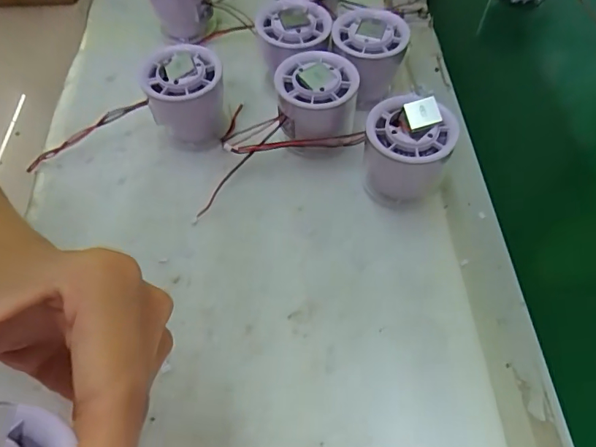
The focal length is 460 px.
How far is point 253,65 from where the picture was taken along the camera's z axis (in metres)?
0.41

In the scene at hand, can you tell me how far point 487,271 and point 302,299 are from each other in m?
0.13

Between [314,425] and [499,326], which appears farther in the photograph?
[499,326]

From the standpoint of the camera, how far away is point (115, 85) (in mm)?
412

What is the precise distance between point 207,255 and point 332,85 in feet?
0.47

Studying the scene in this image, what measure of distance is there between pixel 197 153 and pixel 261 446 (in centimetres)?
21.6

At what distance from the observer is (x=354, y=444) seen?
23.8 centimetres

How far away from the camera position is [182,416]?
0.805 ft

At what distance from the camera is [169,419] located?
0.803 feet

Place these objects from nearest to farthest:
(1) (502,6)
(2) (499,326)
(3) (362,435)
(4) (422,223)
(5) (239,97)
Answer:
(3) (362,435) → (2) (499,326) → (4) (422,223) → (5) (239,97) → (1) (502,6)

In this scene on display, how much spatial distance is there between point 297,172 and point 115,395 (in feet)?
0.82

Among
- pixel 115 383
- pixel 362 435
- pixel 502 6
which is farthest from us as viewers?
pixel 502 6

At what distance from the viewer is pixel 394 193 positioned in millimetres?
323

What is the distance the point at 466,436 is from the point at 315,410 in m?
0.08

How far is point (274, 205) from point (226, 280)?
2.61 inches

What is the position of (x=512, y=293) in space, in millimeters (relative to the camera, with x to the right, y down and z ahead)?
(141, 46, 297)

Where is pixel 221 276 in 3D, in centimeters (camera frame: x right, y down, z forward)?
(-4.9, 3.4, 29.7)

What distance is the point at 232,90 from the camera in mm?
394

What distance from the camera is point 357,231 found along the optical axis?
12.27 inches

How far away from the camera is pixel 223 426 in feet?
0.80

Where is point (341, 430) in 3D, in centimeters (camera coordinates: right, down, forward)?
(2.4, 11.2, 24.3)

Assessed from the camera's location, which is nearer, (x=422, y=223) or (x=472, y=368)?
(x=472, y=368)

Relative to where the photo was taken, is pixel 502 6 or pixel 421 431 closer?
pixel 421 431
